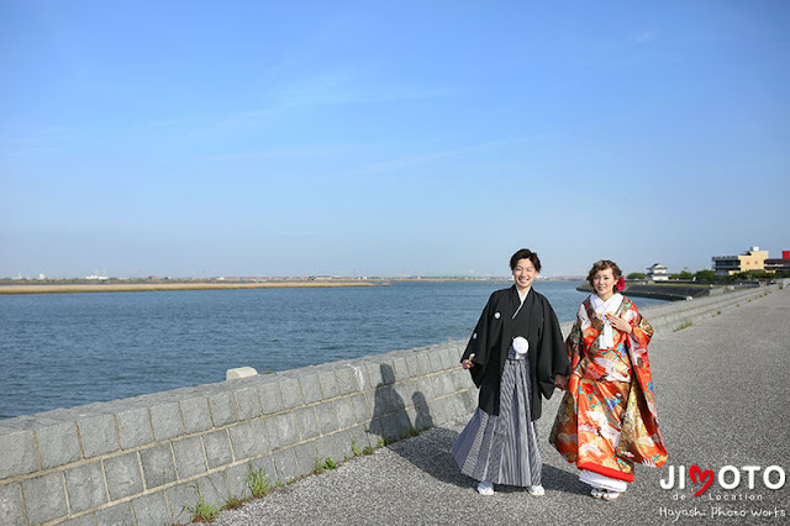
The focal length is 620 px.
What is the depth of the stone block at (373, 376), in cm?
646.5
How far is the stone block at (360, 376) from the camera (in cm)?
629.3
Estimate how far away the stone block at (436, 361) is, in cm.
755.7
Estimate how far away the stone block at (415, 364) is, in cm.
712.9
